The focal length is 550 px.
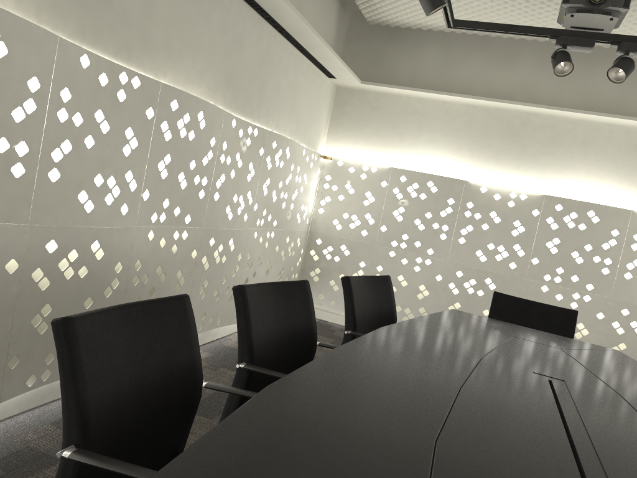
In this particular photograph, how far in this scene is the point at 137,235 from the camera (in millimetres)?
2514

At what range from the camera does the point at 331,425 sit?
0.99 meters

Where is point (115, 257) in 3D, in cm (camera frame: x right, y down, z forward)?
(-88, 8, 238)

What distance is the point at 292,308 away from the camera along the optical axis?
1855 millimetres

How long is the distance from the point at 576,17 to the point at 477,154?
5.19 ft

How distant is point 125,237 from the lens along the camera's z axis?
2415 millimetres

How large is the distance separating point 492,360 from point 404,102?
3.25m

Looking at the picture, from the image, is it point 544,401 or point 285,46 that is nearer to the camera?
point 544,401

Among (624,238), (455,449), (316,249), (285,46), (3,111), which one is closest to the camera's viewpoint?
(455,449)

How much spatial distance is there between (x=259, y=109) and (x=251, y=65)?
1.02ft

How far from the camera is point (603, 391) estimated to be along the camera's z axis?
164 centimetres

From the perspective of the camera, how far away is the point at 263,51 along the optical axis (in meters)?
3.39

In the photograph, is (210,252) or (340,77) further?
(340,77)

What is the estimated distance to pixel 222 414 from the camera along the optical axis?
1621 millimetres

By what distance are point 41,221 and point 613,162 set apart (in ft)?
12.8

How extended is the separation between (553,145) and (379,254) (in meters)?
1.59

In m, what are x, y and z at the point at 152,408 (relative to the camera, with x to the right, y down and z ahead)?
(-0.36, 0.37, 1.19)

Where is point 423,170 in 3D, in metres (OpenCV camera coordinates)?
(0.87, -0.57, 4.58)

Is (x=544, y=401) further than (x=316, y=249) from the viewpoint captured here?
No

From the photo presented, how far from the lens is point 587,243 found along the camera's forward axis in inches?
160

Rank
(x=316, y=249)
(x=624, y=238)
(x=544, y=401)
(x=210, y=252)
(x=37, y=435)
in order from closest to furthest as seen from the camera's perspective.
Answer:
(x=544, y=401), (x=37, y=435), (x=210, y=252), (x=624, y=238), (x=316, y=249)

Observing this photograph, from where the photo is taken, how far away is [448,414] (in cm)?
118

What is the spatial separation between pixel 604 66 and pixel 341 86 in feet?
6.71
